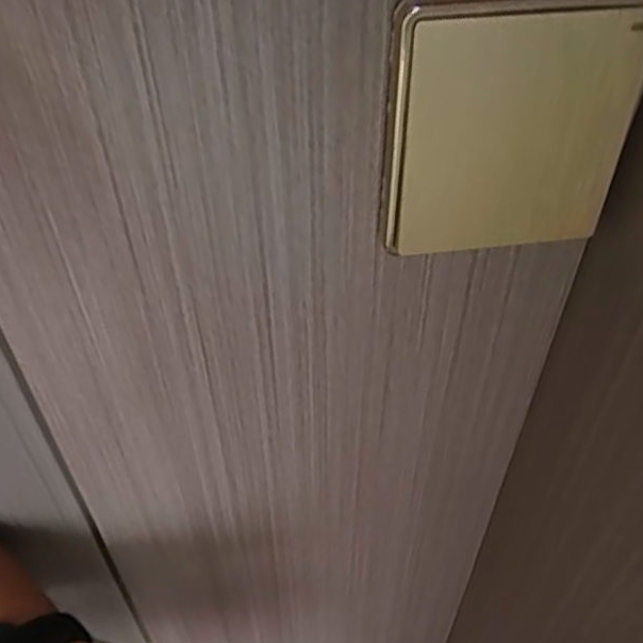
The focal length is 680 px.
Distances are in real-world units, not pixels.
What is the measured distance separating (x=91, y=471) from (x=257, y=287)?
139 mm

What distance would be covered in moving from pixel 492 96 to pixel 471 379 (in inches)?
5.72

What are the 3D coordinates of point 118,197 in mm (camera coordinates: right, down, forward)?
(-70, -41, 242)

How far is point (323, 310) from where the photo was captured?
290mm

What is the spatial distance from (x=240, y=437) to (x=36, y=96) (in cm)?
17.7

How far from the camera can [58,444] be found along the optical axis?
1.060 ft

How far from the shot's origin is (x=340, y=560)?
0.432 metres

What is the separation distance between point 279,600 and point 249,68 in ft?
1.175

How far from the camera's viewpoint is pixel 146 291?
269mm

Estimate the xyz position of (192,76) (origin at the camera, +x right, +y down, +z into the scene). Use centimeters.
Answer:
(-3.9, -7.3, 22.0)

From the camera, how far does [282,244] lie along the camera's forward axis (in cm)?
26.5

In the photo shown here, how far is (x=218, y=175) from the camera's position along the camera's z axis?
0.794 ft

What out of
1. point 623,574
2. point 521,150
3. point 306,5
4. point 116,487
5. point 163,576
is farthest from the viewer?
point 163,576

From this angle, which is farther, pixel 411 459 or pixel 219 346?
pixel 411 459

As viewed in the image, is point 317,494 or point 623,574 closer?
point 623,574

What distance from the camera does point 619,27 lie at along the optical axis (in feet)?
0.726

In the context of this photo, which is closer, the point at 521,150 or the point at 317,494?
the point at 521,150

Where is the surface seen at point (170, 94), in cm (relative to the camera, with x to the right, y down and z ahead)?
(-4.6, -6.8, 22.2)

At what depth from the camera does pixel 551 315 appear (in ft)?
1.033

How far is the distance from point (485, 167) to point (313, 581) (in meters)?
0.312

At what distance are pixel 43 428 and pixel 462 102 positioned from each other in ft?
0.765

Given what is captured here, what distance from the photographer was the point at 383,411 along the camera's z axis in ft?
1.113

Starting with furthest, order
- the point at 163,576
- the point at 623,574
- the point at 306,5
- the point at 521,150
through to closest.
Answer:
the point at 163,576 → the point at 623,574 → the point at 521,150 → the point at 306,5
